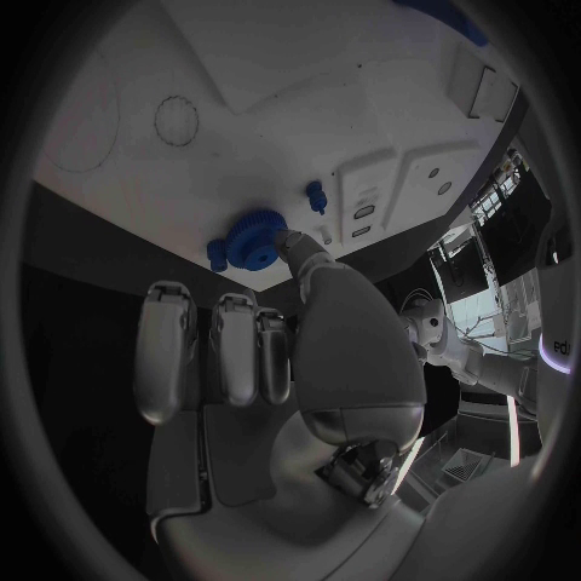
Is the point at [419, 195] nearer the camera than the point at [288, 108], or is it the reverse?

the point at [288, 108]

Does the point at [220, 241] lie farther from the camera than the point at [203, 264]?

no

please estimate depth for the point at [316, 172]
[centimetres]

10.9 cm

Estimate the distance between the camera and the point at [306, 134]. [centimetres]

8.2 cm

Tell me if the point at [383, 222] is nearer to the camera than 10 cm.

no

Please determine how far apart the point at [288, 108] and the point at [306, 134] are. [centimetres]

2.0 cm

